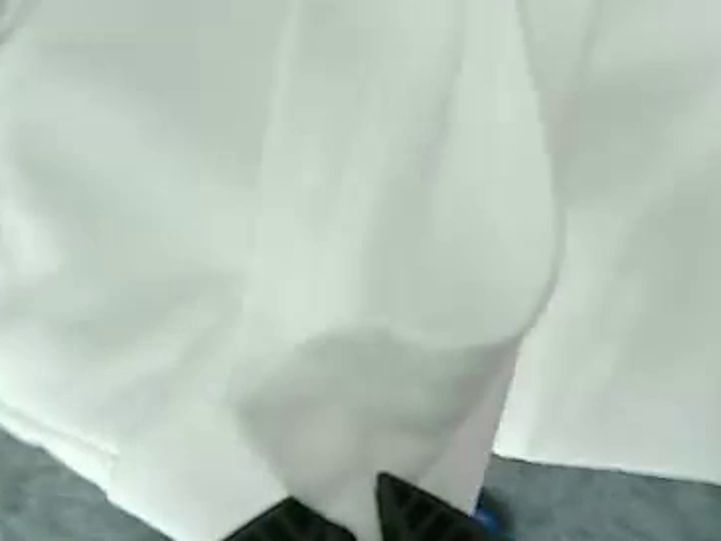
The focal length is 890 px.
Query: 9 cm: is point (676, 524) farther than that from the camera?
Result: Yes
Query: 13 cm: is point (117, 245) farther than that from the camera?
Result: Yes
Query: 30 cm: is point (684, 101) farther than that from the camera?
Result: No
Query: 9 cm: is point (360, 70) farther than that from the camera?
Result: Yes
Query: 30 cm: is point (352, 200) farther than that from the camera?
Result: No
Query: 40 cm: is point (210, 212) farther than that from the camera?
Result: No
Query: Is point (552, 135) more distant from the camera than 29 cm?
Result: No
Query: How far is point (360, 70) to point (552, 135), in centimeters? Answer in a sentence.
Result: The distance of point (360, 70) from point (552, 135) is about 4.1 cm.
